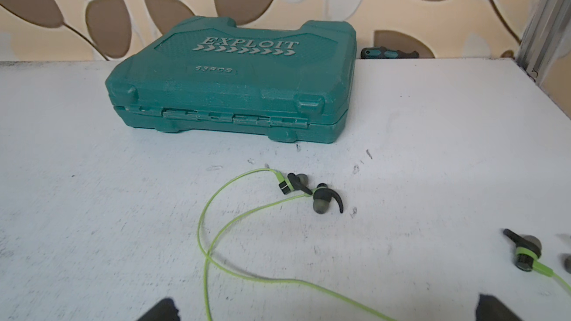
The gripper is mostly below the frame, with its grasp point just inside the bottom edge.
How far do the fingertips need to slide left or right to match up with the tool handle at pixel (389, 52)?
right 10.1 cm
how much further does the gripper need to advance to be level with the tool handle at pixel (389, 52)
around 40.0 cm
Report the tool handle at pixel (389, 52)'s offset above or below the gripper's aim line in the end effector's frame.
up 1.1 cm
